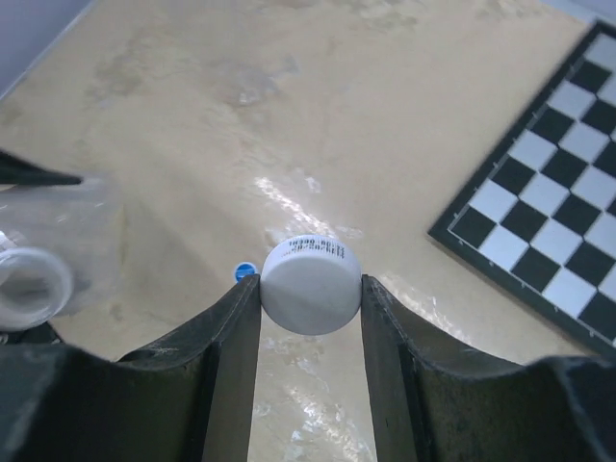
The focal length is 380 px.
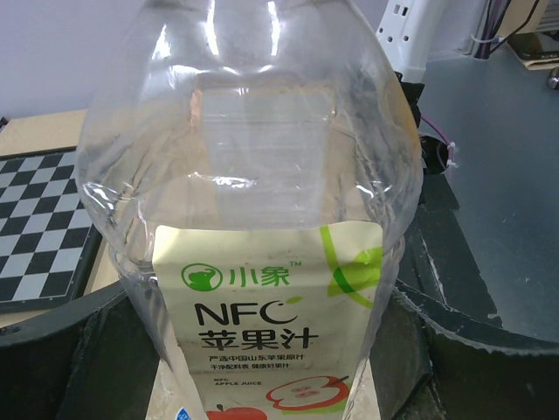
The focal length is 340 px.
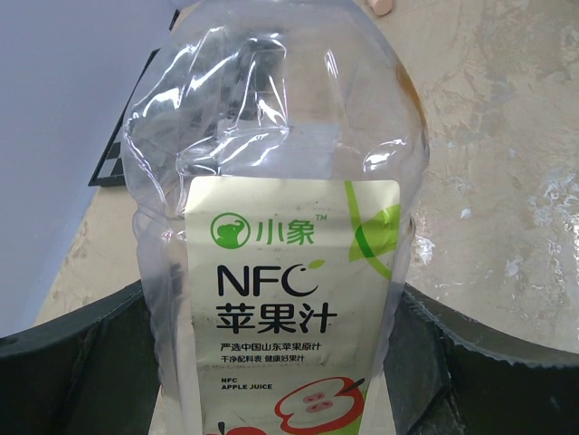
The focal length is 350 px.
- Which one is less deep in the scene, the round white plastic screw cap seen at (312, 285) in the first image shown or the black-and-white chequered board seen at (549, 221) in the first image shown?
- The nearer one is the round white plastic screw cap.
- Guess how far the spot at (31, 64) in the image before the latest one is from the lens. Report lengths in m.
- 0.673 meters, roughly.
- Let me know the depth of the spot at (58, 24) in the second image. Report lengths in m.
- Looks like 0.619 meters.
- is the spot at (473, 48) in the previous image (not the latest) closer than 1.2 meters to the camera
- yes
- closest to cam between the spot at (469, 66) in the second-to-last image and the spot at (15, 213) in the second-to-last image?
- Should be the spot at (15, 213) in the second-to-last image.
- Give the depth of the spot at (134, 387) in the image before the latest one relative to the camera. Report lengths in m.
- Maybe 0.108 meters.
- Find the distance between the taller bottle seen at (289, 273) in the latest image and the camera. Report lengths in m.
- I'd say 0.087 meters.
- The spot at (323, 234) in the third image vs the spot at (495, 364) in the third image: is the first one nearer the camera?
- no
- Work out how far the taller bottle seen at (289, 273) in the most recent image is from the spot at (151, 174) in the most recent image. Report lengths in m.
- Straight line: 0.042 meters.
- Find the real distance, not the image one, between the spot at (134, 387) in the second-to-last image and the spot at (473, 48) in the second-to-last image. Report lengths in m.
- roughly 0.784 meters
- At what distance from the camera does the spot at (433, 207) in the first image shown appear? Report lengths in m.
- The camera is 0.423 meters from the spot at (433, 207) in the first image shown.
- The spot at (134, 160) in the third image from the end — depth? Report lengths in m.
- Approximately 0.510 meters.
